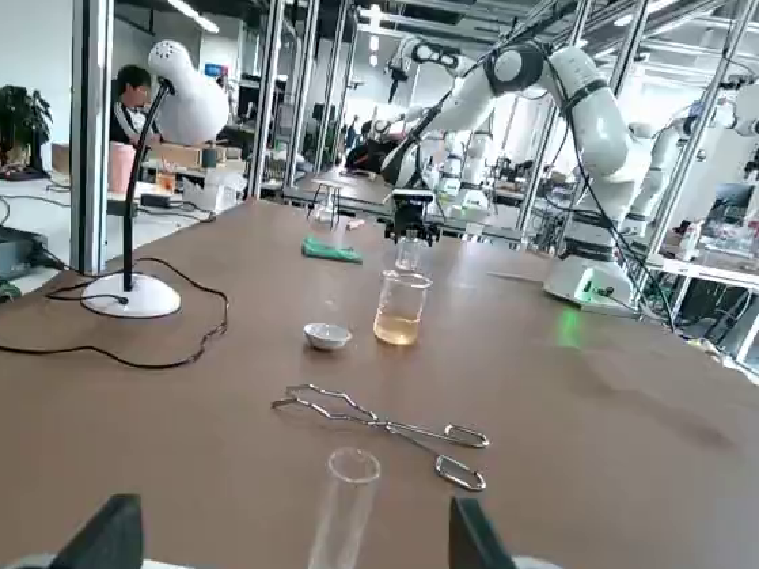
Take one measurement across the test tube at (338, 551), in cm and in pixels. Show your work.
True span ≈ 1.7 cm
Edge pixels: (312, 546), (357, 555)
Span in pixels = √((357 - 312)² + (555 - 546)²) = 46 px
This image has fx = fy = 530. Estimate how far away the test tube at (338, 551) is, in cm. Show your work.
Depth = focal length × true span / span in pixels = 530 × 1.7 / 46 = 19.6 cm
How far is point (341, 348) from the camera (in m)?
0.756
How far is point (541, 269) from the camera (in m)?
1.623
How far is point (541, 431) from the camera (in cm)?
61.9
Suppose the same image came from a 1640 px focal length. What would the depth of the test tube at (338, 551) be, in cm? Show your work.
Depth = focal length × true span / span in pixels = 1640 × 1.7 / 46 = 60.6 cm
